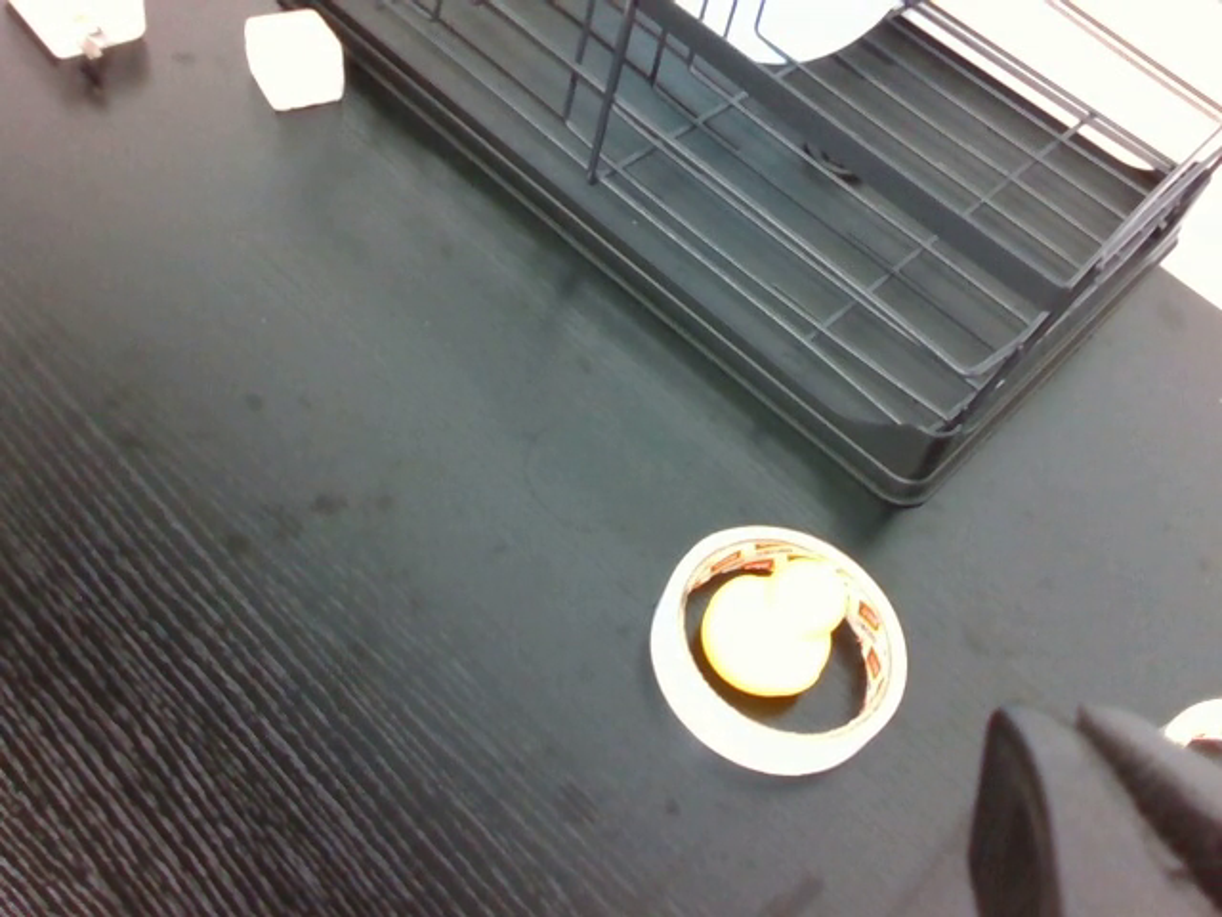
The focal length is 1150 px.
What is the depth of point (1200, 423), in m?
0.56
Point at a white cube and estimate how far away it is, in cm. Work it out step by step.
Pixel: (294, 58)
Edges: (249, 67), (343, 49)
Apparent size = sqrt((343 - 249)**2 + (67 - 49)**2) = 96 px
Physical size ~ 4.4 cm
Depth = focal length * physical size / apparent size = 1150 * 4.4 / 96 = 52.7 cm
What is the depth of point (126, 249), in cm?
47.8
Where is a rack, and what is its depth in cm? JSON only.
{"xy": [820, 251], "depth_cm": 55.6}
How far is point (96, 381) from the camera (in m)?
0.44
